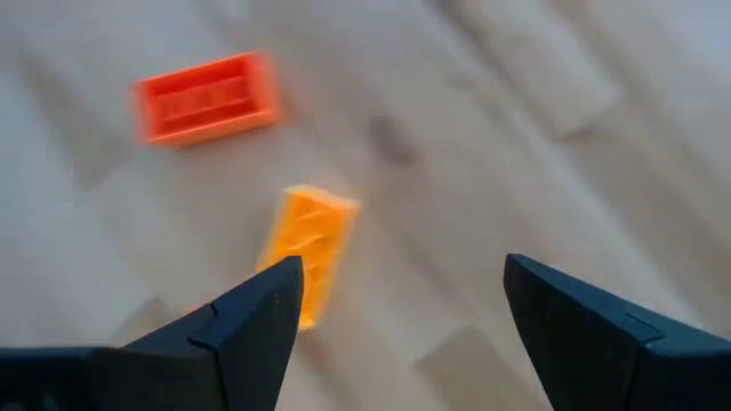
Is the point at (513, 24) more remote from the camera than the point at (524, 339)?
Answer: Yep.
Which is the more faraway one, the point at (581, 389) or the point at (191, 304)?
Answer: point at (191, 304)
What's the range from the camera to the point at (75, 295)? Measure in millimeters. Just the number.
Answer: 208
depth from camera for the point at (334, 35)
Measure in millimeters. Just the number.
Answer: 200
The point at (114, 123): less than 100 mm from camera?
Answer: Nope.
